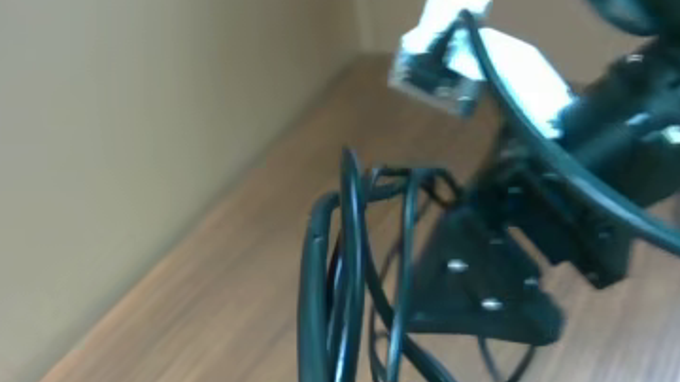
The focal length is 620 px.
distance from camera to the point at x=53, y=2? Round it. About 64 centimetres.
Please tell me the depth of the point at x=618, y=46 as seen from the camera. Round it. It's roughly 88 centimetres from the lens.
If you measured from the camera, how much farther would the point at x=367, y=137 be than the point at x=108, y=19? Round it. Roughly 25 centimetres.
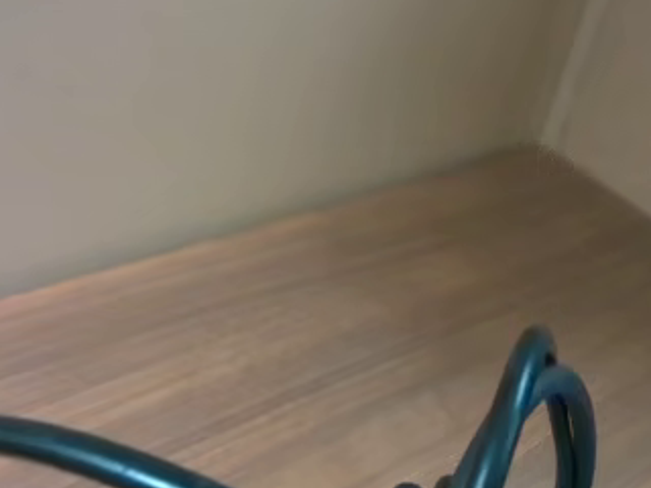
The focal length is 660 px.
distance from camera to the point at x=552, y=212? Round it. About 85 centimetres.
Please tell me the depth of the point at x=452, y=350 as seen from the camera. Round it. It's roughly 64 centimetres from the lens.
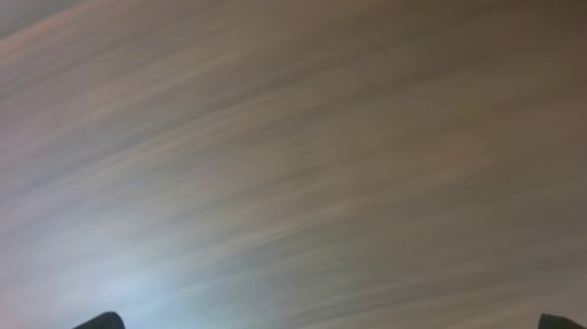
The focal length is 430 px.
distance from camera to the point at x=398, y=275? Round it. About 36 centimetres.
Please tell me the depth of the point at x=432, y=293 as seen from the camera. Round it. It's roughly 35 centimetres from the lens.
